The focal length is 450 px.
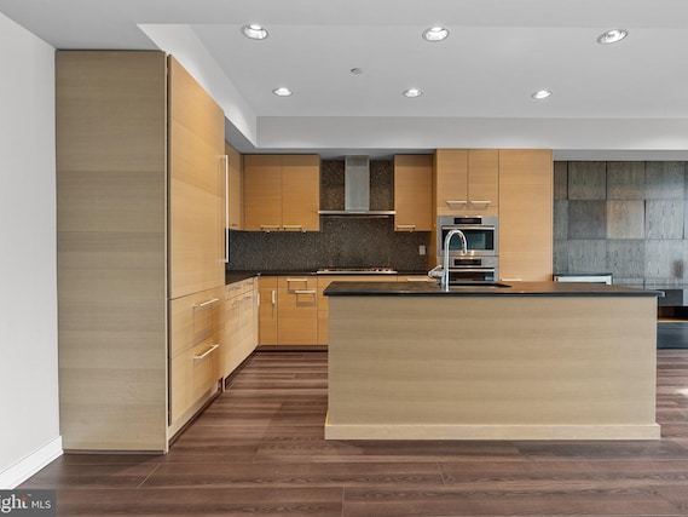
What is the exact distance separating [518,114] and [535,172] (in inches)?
24.6

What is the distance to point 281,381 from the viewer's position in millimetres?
3819

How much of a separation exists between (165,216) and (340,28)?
5.21 feet

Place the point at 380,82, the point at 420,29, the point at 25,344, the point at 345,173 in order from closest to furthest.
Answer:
the point at 25,344
the point at 420,29
the point at 380,82
the point at 345,173

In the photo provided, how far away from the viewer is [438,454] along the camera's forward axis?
7.98ft

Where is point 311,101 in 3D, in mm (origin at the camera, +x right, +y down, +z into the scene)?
(-302, -1467, 4255)

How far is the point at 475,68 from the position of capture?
11.3ft

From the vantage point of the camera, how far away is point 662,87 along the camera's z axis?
3.80 meters

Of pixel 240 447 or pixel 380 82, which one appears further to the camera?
pixel 380 82

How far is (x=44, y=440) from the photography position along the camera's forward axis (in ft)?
7.71

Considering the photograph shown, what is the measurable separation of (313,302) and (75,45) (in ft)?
10.3

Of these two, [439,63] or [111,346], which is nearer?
[111,346]

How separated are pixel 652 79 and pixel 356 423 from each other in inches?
140

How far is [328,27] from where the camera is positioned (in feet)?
9.35

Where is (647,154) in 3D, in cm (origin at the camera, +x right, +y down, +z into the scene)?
(333, -114, 487)

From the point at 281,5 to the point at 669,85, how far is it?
3.51 m

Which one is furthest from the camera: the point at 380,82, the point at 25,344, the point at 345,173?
the point at 345,173

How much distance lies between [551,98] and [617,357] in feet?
8.42

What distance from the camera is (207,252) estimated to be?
10.0 feet

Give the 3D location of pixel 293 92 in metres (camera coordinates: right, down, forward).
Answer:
(-0.45, -1.46, 4.04)

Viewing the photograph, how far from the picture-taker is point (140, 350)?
2.47 meters

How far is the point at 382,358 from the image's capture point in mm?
2629
